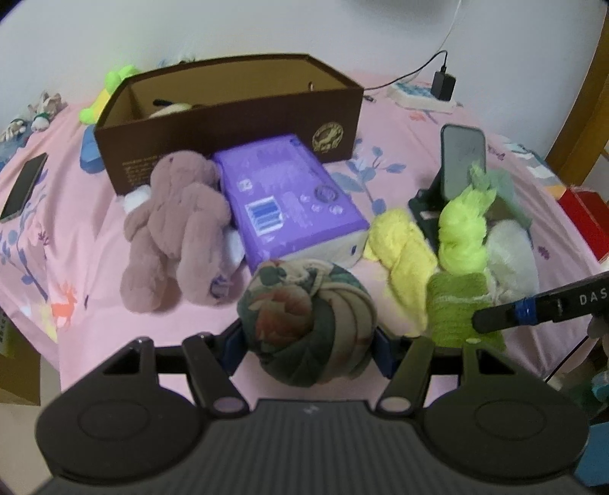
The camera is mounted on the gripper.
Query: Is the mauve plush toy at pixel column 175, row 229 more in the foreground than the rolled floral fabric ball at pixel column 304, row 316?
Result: No.
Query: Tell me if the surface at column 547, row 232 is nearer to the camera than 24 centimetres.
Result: No.
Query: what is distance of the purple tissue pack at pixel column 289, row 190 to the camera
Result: I'd say 24.5 centimetres.
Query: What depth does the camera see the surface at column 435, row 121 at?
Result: I'd say 55.6 centimetres.
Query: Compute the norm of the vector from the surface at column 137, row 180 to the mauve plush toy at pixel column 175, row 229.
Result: Close to 13.5 centimetres.
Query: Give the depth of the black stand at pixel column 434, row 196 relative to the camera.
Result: Looks like 33.8 centimetres.
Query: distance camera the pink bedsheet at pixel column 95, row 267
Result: Roughly 24.7 centimetres.
